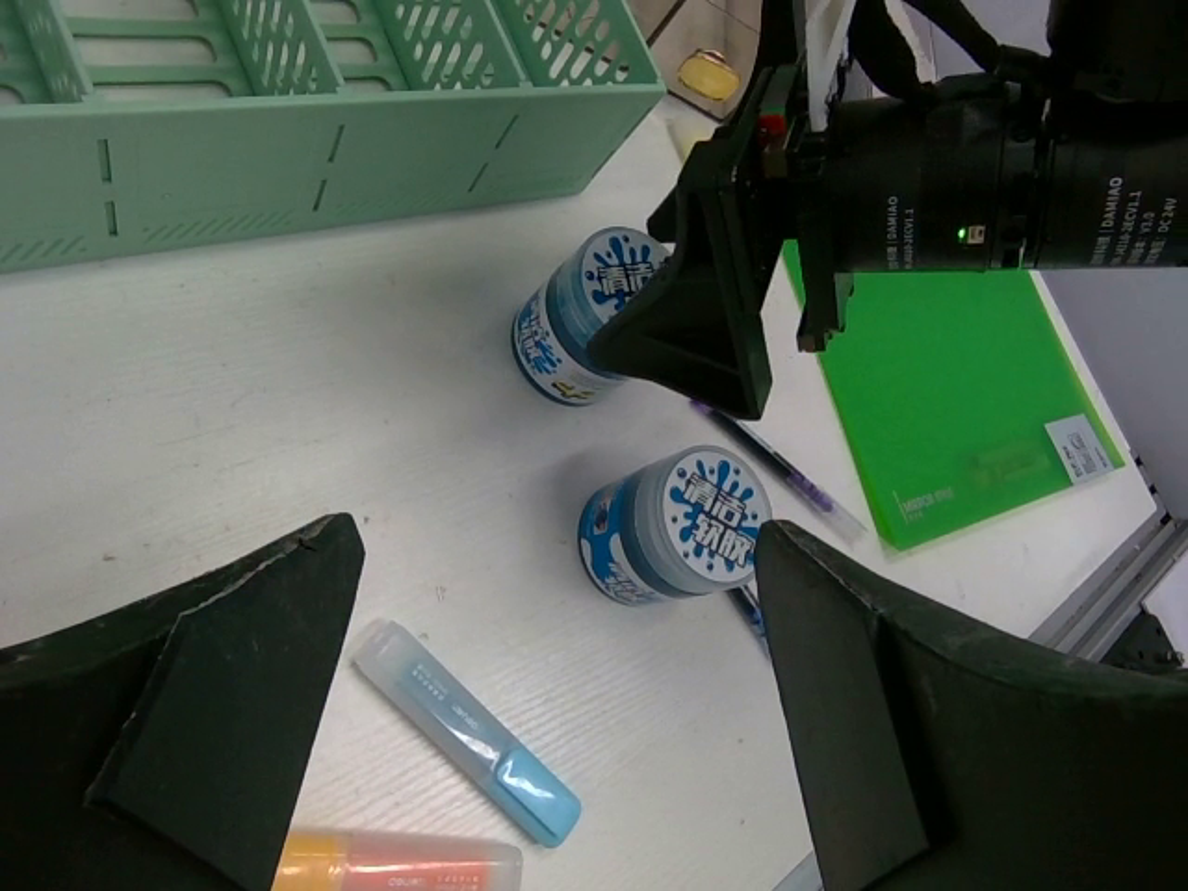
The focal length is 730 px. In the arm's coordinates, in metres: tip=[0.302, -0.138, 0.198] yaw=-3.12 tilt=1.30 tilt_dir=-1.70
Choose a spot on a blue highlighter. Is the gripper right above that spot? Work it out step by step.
Blue highlighter: at (464, 734)
Spot straight below the gripper: (353, 636)
Gap right in the picture ≈ 0.047 m
Gap up in the picture ≈ -0.037 m
Picture right, in the arm's axes = (cos(yaw), sin(yaw)) = (cos(-3.12), sin(-3.12)) = (-1.000, -0.022)
Picture up, in the arm's axes = (-sin(yaw), cos(yaw)) = (0.022, -1.000)
Move = gap right × picture right + gap up × picture up = 0.047 × (-1.000, -0.022) + (-0.037) × (0.022, -1.000) = (-0.048, 0.036) m
Target = tip + move = (0.302, -0.138) + (-0.048, 0.036) = (0.254, -0.102) m
Length of the move = √((-0.048)² + 0.036²) = 0.060 m
Lined up (within 0.02 m)? 0.060 ≥ 0.02, so no
